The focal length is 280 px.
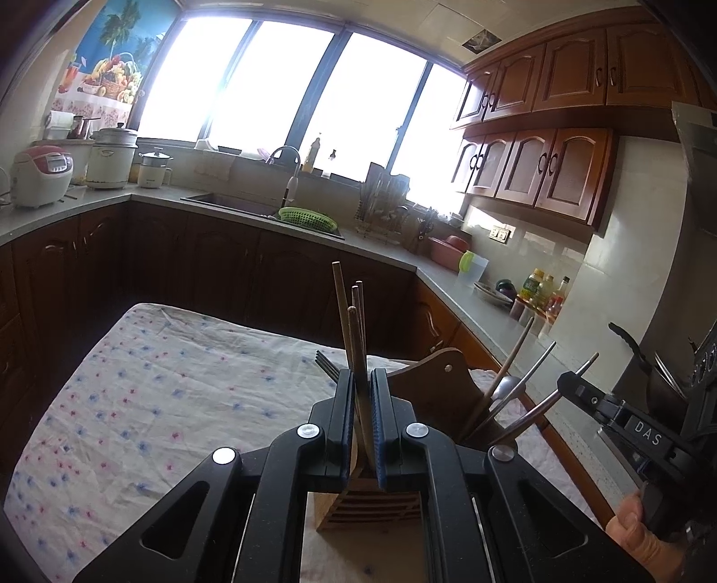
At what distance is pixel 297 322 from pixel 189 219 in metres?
0.732

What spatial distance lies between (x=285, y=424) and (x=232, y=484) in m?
0.291

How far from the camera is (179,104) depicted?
1298mm

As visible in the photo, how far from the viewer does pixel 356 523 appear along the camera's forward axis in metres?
0.209

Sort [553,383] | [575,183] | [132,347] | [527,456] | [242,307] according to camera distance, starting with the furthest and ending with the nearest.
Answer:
[242,307], [575,183], [553,383], [527,456], [132,347]

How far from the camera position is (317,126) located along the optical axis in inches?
59.01

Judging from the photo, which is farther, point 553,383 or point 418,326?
point 418,326

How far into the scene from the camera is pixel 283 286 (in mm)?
1260

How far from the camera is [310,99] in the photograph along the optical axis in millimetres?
1423

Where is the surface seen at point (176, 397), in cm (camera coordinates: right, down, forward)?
(-23.6, 11.5, 28.0)

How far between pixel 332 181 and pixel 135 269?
50.05 inches

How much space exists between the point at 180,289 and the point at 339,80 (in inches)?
63.63

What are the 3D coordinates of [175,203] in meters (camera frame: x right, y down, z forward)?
(-0.851, -0.469, 0.988)

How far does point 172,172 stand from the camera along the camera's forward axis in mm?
1409

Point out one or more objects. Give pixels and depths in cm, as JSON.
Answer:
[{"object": "slatted wooden holder", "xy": [370, 509], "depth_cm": 19.3}]

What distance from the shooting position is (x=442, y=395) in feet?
0.741

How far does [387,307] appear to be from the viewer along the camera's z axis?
1.378m

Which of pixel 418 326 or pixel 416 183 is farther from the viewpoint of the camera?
pixel 416 183
